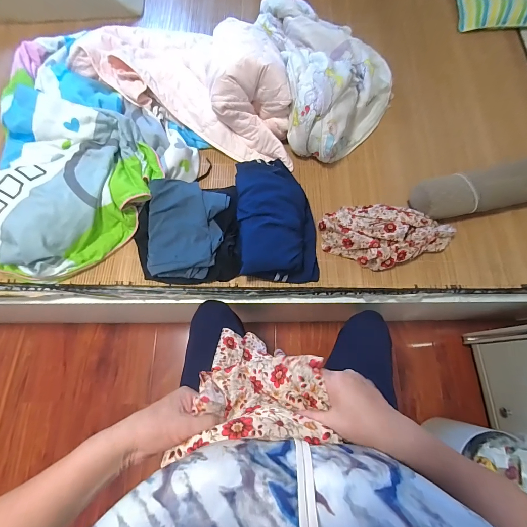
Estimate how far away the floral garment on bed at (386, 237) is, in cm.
76.2
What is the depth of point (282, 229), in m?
0.71
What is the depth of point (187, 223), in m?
0.73
